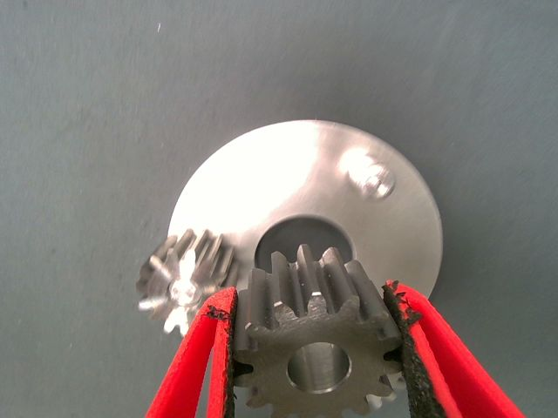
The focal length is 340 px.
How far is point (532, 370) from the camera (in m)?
0.191
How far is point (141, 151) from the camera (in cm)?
16.0
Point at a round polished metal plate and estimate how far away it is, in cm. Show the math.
Position in the image: (328, 171)
Edge pixels: (178, 200), (437, 210)
Span in the image = √((437 − 178)² + (210 − 200)²) = 259 px
Actual span ≈ 12.6 cm
Depth = focal length × actual span / span in the image = 340 × 12.6 / 259 = 16.5 cm
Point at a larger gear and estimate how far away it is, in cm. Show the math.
Position in the image: (316, 331)
Edge pixels: (235, 331), (398, 331)
Span in the image = 398 − 235 = 163 px
Actual span ≈ 3.8 cm
Depth = focal length × actual span / span in the image = 340 × 3.8 / 163 = 7.9 cm
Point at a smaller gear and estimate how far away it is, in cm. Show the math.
Position in the image: (188, 267)
Edge pixels: (151, 310), (222, 239)
Span in the image = √((222 − 151)² + (310 − 239)²) = 100 px
Actual span ≈ 4.4 cm
Depth = focal length × actual span / span in the image = 340 × 4.4 / 100 = 15.0 cm
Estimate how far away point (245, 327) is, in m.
0.076
